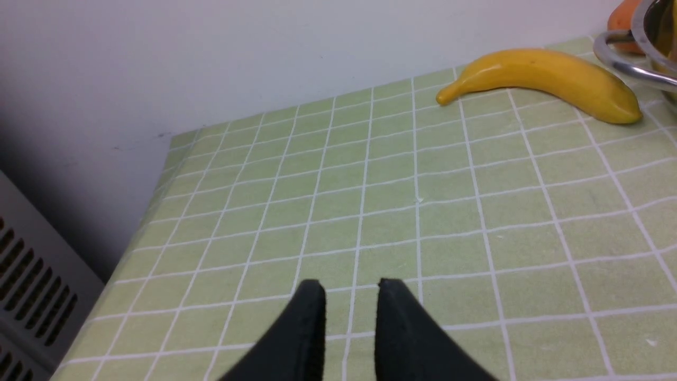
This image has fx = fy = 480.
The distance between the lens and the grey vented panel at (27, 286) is 21.3 inches.
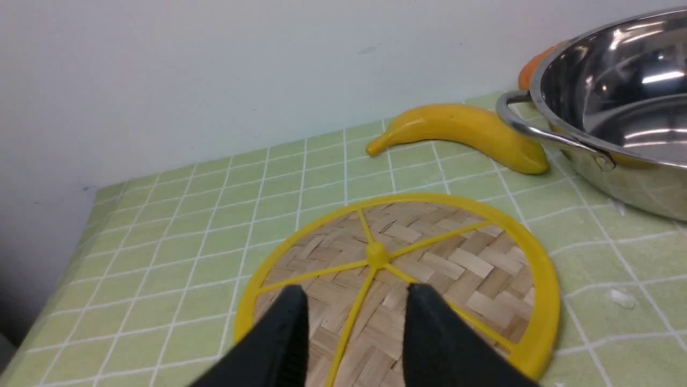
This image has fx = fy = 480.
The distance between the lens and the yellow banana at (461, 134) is 18.7 inches.
